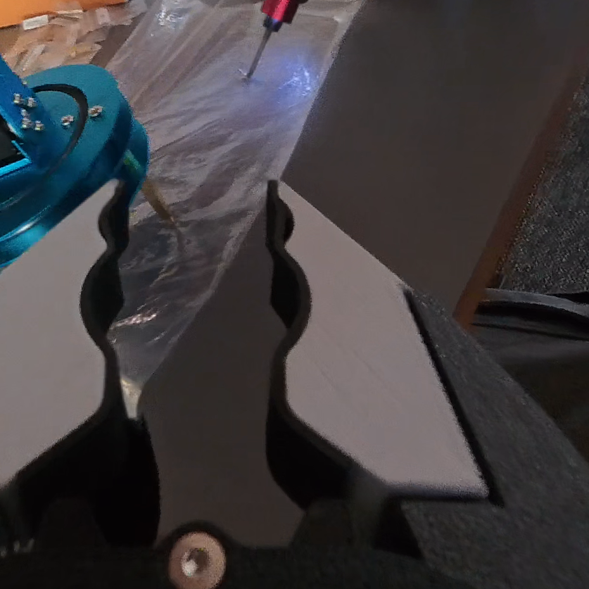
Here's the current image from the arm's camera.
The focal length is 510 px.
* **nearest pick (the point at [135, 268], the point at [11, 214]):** point at [11, 214]
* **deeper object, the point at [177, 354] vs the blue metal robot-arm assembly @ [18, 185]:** point at [177, 354]
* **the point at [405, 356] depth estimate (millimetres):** 86
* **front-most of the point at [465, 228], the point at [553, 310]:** point at [465, 228]
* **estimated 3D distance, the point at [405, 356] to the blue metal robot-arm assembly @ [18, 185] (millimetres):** 169
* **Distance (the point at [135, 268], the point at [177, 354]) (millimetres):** 56
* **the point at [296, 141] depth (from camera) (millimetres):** 266
